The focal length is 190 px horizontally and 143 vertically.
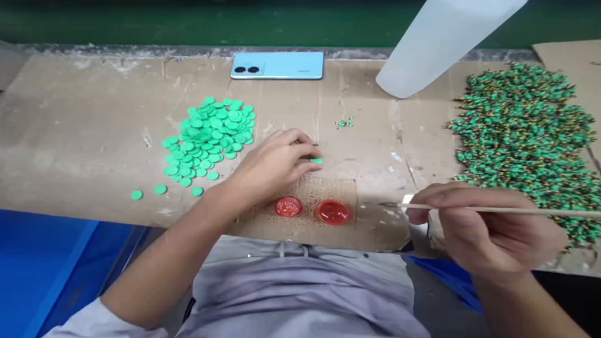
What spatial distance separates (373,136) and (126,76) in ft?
1.58

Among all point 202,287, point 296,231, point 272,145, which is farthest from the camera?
point 202,287

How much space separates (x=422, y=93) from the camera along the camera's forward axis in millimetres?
310

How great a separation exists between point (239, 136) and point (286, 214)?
0.17m

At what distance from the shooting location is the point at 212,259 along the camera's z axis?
374 millimetres

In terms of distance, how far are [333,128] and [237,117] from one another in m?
0.16

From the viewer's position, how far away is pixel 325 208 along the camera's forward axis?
0.863ft

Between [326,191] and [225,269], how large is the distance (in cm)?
27.4

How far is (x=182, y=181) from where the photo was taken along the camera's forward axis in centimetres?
27.0

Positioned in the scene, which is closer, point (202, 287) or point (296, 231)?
point (296, 231)

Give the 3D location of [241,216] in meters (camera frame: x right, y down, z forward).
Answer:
(-0.083, 0.088, 0.259)

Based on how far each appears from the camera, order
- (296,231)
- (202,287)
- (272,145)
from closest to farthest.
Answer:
(272,145)
(296,231)
(202,287)

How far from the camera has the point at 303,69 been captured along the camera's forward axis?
1.000 feet

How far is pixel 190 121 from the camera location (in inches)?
10.85

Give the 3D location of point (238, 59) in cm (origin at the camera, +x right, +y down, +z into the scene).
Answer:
(-11.2, -26.3, 30.7)

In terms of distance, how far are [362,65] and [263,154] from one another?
0.29m

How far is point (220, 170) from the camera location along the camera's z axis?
0.28 metres

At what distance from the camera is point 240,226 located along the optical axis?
0.26 meters

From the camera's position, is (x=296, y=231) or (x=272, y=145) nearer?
(x=272, y=145)

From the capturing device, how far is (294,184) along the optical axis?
27.0 centimetres

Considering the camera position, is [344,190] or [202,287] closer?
[344,190]

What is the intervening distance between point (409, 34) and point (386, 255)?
444mm

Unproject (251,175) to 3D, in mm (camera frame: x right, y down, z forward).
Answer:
(-55, 9, 200)
